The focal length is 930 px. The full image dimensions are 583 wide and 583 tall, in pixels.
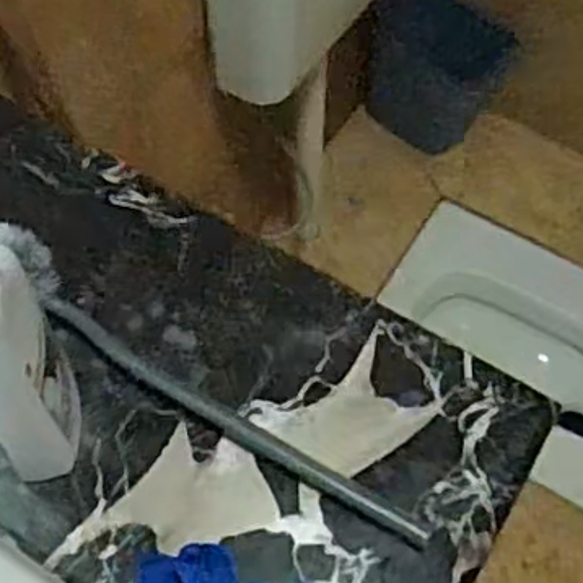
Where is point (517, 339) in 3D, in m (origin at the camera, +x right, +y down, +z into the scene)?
(0.379, 0.077, 1.610)

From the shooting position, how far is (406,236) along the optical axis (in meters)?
1.674

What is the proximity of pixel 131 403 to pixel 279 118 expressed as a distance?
0.769 meters

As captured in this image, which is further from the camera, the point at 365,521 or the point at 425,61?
the point at 425,61

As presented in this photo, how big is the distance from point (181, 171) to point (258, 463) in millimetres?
585

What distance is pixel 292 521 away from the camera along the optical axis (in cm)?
60.0

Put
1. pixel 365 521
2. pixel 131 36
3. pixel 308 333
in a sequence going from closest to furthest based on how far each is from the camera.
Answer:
pixel 365 521 < pixel 308 333 < pixel 131 36

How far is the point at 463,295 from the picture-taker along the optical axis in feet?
5.313

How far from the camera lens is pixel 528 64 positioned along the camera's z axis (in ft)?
5.394

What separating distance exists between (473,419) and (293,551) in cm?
14.7

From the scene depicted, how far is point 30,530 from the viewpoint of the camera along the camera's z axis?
0.594 metres

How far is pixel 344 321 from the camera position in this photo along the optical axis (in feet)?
2.192

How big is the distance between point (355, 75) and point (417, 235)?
30.2cm

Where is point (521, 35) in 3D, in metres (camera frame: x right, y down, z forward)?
(0.405, -0.453, 1.627)

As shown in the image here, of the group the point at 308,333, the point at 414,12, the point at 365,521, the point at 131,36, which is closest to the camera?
the point at 365,521

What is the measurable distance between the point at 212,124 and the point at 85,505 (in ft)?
2.108

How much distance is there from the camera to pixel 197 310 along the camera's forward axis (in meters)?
0.668

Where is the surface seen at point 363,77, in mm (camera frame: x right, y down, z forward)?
(128, -382, 1637)

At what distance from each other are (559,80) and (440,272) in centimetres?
40.1

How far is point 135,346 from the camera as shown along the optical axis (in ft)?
2.127

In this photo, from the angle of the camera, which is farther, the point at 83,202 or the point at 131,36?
the point at 131,36

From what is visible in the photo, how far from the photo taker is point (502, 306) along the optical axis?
1.612 meters

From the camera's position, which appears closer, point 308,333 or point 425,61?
point 308,333
